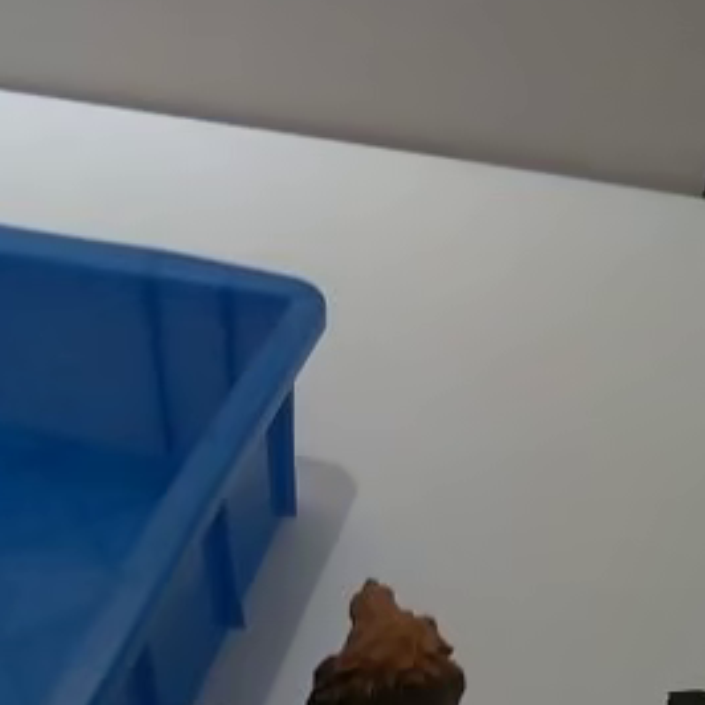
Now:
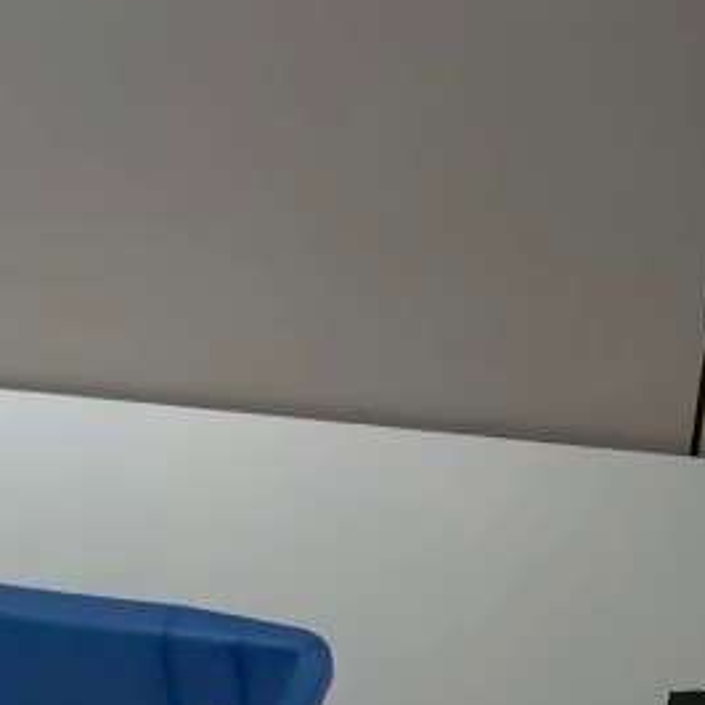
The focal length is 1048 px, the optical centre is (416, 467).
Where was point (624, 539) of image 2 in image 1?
[626, 268]
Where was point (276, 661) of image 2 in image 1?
[266, 305]
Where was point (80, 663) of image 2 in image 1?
[61, 307]
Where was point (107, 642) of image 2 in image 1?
[90, 283]
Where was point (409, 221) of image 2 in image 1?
out of view
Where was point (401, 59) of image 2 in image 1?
out of view
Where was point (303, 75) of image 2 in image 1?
out of view
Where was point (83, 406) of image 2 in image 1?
[69, 107]
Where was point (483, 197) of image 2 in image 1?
out of view
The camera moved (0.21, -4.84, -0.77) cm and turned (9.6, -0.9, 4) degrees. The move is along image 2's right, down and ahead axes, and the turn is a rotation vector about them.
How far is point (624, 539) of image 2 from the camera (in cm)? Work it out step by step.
Match in image 1: (626, 268)
Lens distortion: small
Corrected for the turn = (626, 268) rotated by (-9.6, 0.9, -4) degrees = (631, 431)
Disparity in y = 431 − 539 = -108 px
Pixels from centre = 431 − 467 = -36 px
Depth = (focal length × move down − pixels from centre × move ahead) / disparity = (1048 × (-4.84) − (-36) × (-0.77)) / (-108) = (-5072.32 − 27.72) / (-108) = -5100.04 / (-108) = 47.2 cm
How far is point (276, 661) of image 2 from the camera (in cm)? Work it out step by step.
Match in image 1: (266, 305)
Lens distortion: small
Corrected for the turn = (266, 305) rotated by (-9.6, 0.9, -4) degrees = (280, 492)
Disparity in y = 492 − 661 = -169 px
Pixels from centre = 492 − 467 = 25 px
Depth = (focal length × move down − pixels from centre × move ahead) / disparity = (1048 × (-4.84) − 25 × (-0.77)) / (-169) = (-5072.32 − (-19.25)) / (-169) = -5053.07 / (-169) = 29.9 cm
